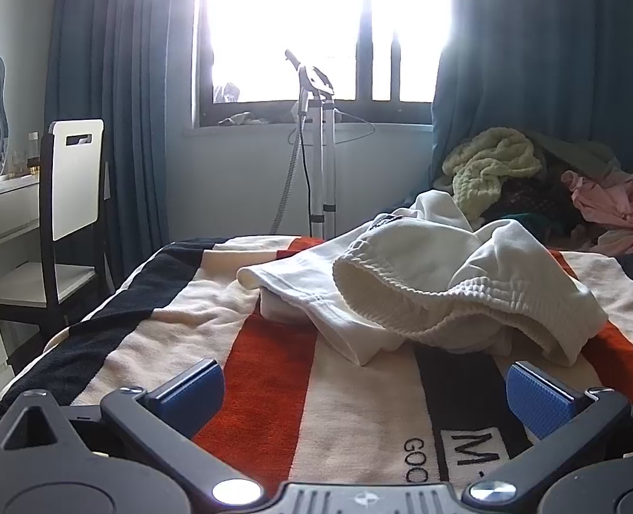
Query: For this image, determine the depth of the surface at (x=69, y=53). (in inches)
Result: 73.2 in
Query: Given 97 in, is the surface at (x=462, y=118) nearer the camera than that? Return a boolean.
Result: True
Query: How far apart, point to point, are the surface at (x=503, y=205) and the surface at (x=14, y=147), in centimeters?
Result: 220.6 cm
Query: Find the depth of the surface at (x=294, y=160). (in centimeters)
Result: 176.9 cm
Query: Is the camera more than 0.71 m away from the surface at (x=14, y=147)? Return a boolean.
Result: True
